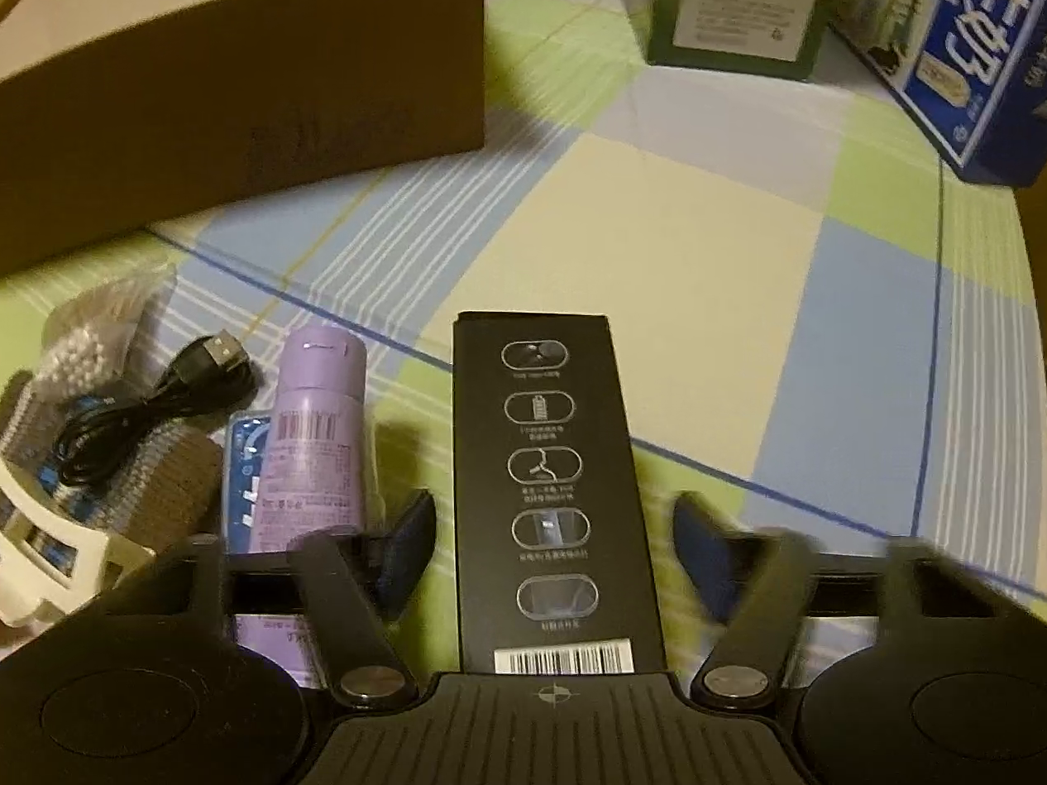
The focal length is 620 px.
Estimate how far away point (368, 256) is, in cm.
27.7
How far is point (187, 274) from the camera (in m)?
0.27
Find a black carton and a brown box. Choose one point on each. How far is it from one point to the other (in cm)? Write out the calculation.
Black carton: at (556, 591), depth ≈ 11.4 cm
Brown box: at (254, 49), depth ≈ 22.9 cm
Gap in the image plane ≈ 22.7 cm
Depth gap = 22.9 - 11.4 = 11.5 cm
Straight-line distance = √(gap in the image plane² + depth gap²) = √(22.7² + 11.5²) = 25.4 cm
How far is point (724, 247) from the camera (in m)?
0.29
